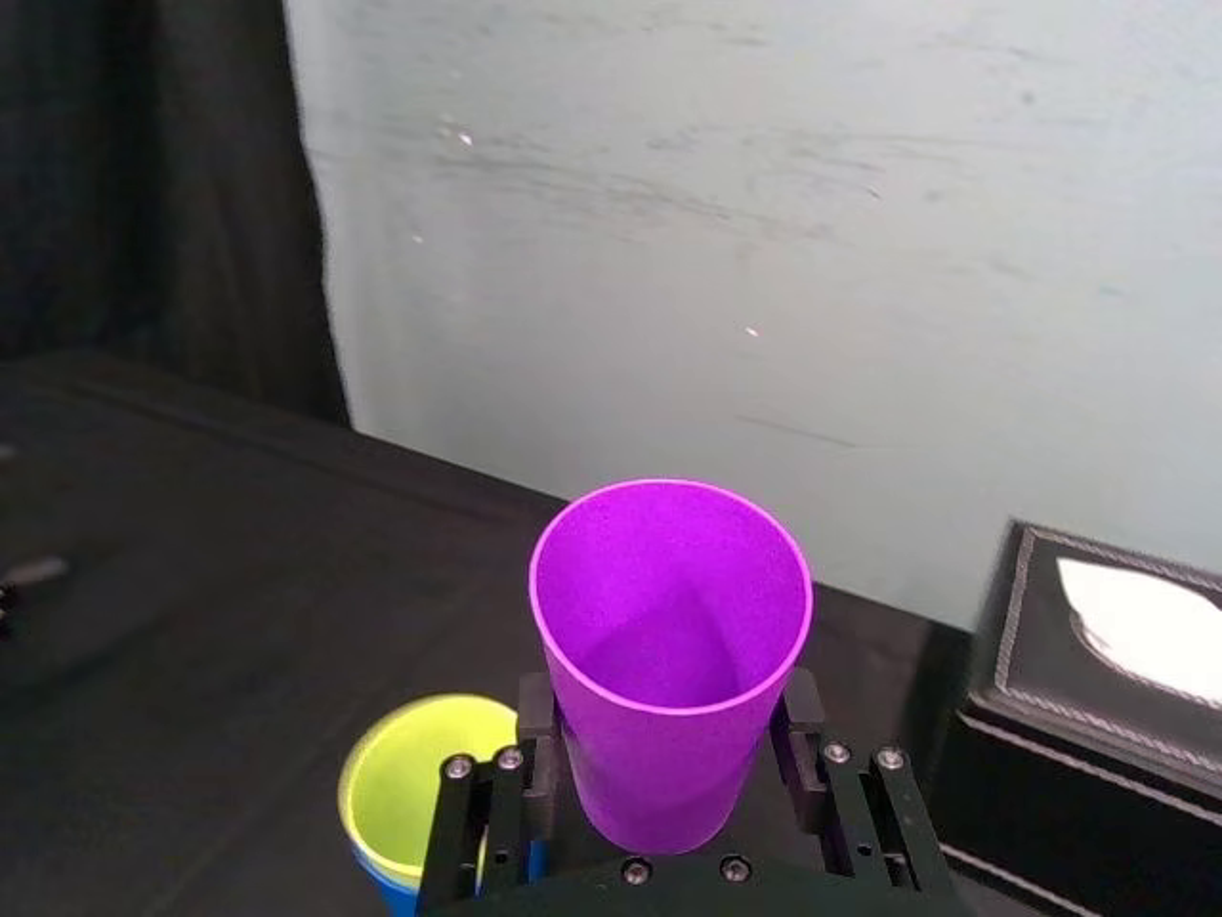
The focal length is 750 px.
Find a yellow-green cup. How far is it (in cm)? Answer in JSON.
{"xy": [392, 768], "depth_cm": 25.4}
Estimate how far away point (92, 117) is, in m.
0.687
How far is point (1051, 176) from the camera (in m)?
0.516
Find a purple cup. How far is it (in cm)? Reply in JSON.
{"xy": [673, 593], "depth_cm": 18.8}
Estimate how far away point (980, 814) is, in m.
0.288
